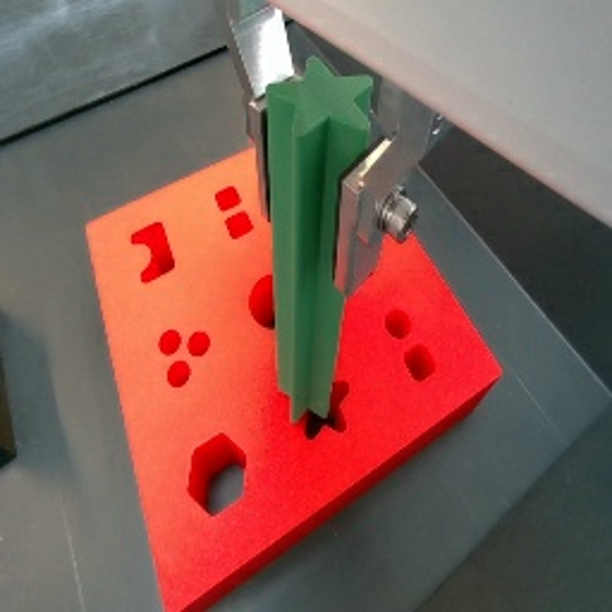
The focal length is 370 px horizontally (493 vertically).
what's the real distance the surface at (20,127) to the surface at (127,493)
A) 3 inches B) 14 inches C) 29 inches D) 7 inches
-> B)
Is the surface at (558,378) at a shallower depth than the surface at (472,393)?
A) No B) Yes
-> A)
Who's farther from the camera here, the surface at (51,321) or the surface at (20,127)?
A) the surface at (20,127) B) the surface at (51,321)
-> A)
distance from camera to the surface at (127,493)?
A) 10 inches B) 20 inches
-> A)
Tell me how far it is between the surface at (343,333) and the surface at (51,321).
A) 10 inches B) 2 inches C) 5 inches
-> A)
